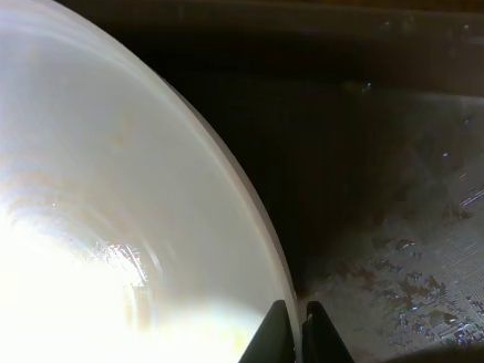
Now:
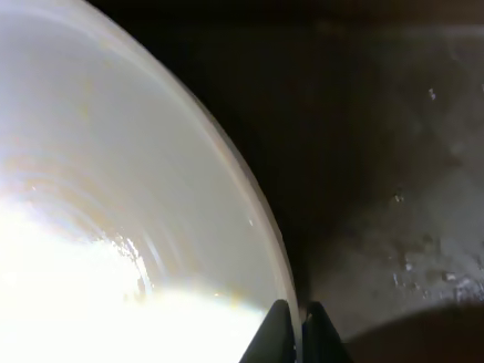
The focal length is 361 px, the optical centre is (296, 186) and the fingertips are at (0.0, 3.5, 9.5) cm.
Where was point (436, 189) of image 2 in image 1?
[444, 238]
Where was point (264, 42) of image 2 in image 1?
[292, 94]
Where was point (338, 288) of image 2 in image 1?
[345, 323]
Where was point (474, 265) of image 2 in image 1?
[475, 310]
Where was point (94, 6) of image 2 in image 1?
[130, 50]
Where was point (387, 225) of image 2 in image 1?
[395, 267]
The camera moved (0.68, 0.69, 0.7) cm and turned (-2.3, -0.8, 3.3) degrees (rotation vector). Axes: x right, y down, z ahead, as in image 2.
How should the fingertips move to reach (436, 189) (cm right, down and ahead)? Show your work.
In image 1: (444, 238)
Lens distortion: small
Corrected for the turn = (444, 238) rotated by (2.3, 0.8, -3.3) degrees = (452, 215)
Parallax in y = 215 - 189 = 26 px
Pixels from centre = 215 - 186 = 29 px
Depth = (focal length * move down - pixels from centre * move ahead) / parallax = (361 * 0.69 - 29 * 0.7) / 26 = (249.09 - 20.3) / 26 = 228.79 / 26 = 8.8 cm
Right of the camera = (x - centre x) * depth / focal length = (436 - 296) * 8.8 / 361 = 3.4 cm
Down from the camera = (y - centre y) * depth / focal length = (189 - 186) * 8.8 / 361 = 0.1 cm
Offset = (right, down, depth) - fingertips = (3.4, 0.1, 8.8) - (0.0, 3.5, 9.5) = (3.4, -3.4, -0.7) cm
Is that point where the fingertips would close? no
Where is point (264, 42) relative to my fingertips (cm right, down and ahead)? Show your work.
In image 1: (292, 94)
Lens distortion: small
Corrected for the turn = (292, 94) rotated by (2.3, 0.8, -3.3) degrees = (291, 79)
Parallax in y = 79 - 42 = 37 px
Pixels from centre = 79 - 186 = -107 px
Depth = (focal length * move down - pixels from centre * move ahead) / parallax = (361 * 0.69 - (-107) * 0.7) / 37 = (249.09 - (-74.9)) / 37 = 323.99 / 37 = 8.8 cm
Right of the camera = (x - centre x) * depth / focal length = (264 - 296) * 8.8 / 361 = -0.8 cm
Down from the camera = (y - centre y) * depth / focal length = (42 - 186) * 8.8 / 361 = -3.5 cm
Offset = (right, down, depth) - fingertips = (-0.8, -3.5, 8.8) - (0.0, 3.5, 9.5) = (-0.8, -7.0, -0.7) cm
Is that point where the fingertips would close? no
